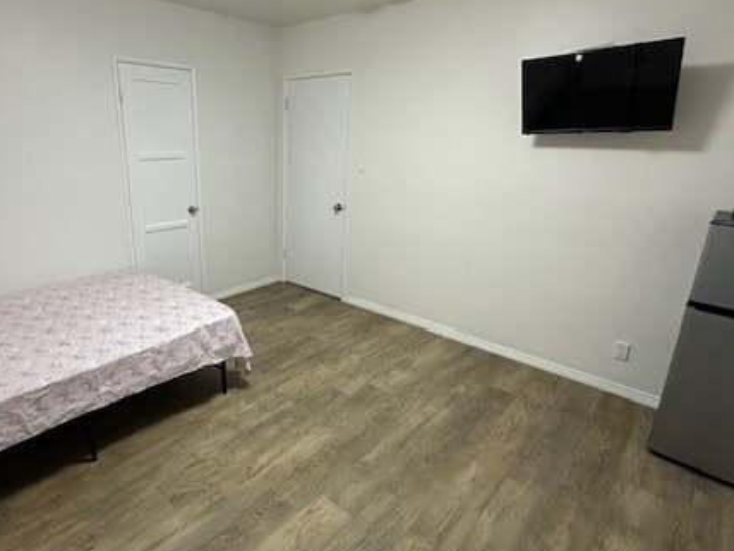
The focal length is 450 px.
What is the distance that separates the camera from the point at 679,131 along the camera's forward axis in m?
2.65

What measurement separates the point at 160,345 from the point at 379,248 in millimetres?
2202

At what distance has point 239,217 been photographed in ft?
13.7

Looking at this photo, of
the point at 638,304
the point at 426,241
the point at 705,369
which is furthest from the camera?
the point at 426,241

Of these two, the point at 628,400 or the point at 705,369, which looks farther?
the point at 628,400

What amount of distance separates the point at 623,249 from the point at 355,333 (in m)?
1.88

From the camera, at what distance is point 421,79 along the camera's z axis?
3.42m

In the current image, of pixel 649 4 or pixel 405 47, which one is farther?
pixel 405 47

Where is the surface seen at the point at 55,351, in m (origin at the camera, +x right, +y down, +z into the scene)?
(-1.57, 0.38, 2.04)

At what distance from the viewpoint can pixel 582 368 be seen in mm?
3237

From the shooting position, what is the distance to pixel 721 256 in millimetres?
2249

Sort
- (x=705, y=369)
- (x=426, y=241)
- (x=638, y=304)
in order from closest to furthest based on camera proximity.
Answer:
(x=705, y=369) < (x=638, y=304) < (x=426, y=241)

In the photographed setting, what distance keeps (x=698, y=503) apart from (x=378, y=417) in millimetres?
1455

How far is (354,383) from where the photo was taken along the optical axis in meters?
2.97

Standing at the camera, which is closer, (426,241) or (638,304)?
(638,304)

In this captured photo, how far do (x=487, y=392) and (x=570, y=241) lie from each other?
3.60 ft

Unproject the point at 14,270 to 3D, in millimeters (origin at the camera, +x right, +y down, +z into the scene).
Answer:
(-2341, -31, 2633)

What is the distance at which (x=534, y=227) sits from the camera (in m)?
3.21

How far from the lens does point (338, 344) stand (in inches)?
137

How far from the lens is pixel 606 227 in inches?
117

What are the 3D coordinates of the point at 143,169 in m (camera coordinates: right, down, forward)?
(-1.77, -0.84, 3.26)

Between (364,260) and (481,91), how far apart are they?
166 cm

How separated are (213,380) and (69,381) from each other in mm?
1051
